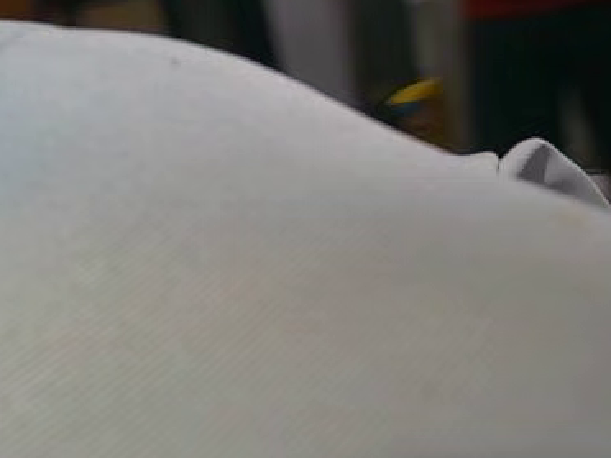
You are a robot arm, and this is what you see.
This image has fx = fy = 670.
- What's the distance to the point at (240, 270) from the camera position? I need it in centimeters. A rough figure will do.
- 7 cm.
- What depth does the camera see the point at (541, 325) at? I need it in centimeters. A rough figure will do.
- 7 cm.
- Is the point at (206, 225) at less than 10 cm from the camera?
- Yes.
